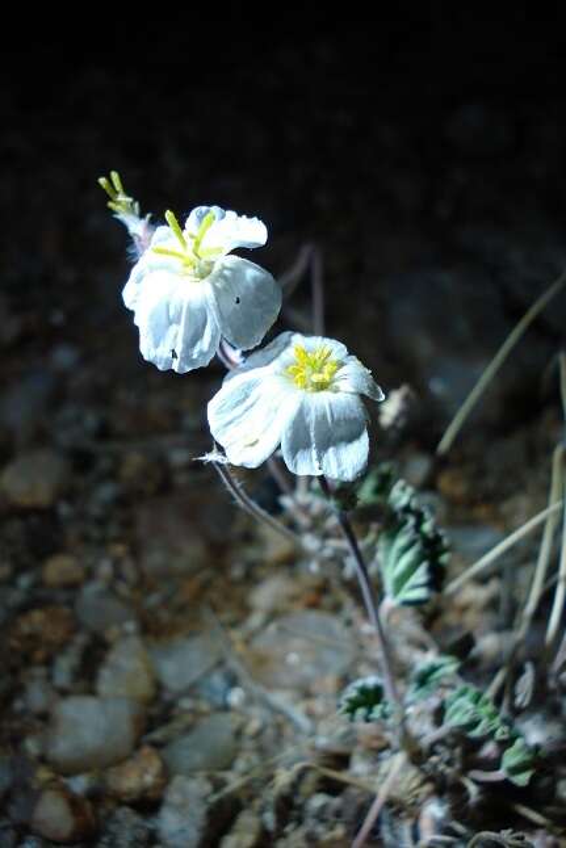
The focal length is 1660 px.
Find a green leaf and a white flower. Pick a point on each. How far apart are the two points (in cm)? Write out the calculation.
Green leaf: pixel (410, 549), depth ~ 26.9 cm
White flower: pixel (297, 408), depth ~ 23.2 cm
Gap in the image plane ~ 2.9 cm
Depth gap = 26.9 - 23.2 = 3.7 cm
Straight-line distance = sqrt(gap in the image plane**2 + depth gap**2) = sqrt(2.9**2 + 3.7**2) = 4.7 cm
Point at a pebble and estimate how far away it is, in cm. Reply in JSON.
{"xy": [301, 650], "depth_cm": 30.0}
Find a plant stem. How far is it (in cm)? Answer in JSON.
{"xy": [368, 605], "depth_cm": 26.0}
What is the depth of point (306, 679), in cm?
29.5
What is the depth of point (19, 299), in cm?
37.3
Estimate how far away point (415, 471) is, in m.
0.327
